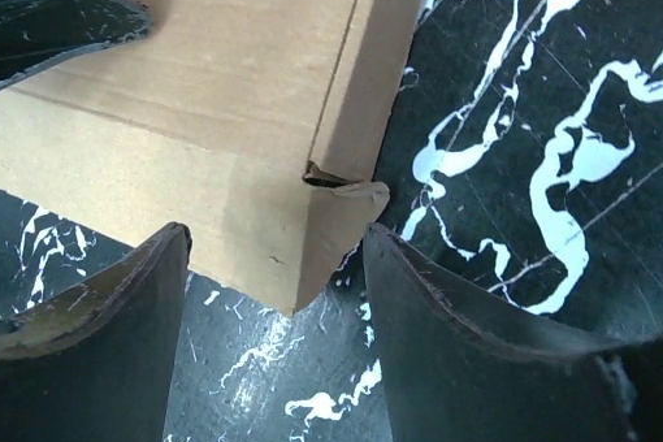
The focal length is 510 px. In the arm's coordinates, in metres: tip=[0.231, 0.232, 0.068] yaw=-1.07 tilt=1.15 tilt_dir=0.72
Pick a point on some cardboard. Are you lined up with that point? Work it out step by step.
Cardboard: at (233, 125)
Where the gripper would land if it went straight down: (295, 242)
Gap right in the picture ≈ -0.016 m
Gap up in the picture ≈ 0.038 m
Picture right, in the arm's axes = (cos(yaw), sin(yaw)) = (cos(-1.07), sin(-1.07)) = (0.480, -0.877)
Picture up, in the arm's axes = (-sin(yaw), cos(yaw)) = (0.877, 0.480)
Move = gap right * picture right + gap up * picture up = -0.016 * (0.480, -0.877) + 0.038 * (0.877, 0.480) = (0.026, 0.032) m
New position = tip + move = (0.231, 0.232) + (0.026, 0.032) = (0.257, 0.264) m
Length of the move = sqrt(0.026^2 + 0.032^2) = 0.041 m
Lined up (within 0.02 m)? 0.041 >= 0.02, so no
